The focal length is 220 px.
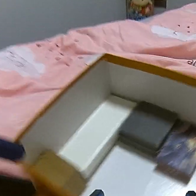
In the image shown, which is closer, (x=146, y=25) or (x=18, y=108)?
(x=18, y=108)

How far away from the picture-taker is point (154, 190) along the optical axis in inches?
11.40

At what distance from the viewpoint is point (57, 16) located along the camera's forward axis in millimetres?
1554

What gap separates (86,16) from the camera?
1.733 meters

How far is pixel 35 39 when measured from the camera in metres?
1.499

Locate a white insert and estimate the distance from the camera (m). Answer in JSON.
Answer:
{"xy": [96, 132], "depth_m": 0.357}

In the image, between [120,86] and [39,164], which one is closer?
[39,164]

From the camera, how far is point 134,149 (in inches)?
13.60

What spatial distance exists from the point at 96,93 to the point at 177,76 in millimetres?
143

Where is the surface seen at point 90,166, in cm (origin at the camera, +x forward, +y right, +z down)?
(31.7, -1.3, 10.0)

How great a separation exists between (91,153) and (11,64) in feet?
1.098

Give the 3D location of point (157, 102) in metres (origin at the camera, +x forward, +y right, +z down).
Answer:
(0.350, 0.095, 0.006)

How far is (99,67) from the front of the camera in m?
0.363

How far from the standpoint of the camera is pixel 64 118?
0.333 meters

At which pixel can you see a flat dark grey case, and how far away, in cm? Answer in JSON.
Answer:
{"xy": [147, 126], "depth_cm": 33.7}

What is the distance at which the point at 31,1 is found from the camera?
136.7 cm

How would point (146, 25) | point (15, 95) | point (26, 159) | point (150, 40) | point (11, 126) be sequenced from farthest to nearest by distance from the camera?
point (146, 25)
point (150, 40)
point (15, 95)
point (11, 126)
point (26, 159)

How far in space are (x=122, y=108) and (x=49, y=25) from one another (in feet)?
4.414

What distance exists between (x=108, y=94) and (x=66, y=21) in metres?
1.379

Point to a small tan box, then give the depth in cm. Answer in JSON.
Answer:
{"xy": [57, 174], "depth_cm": 28.4}
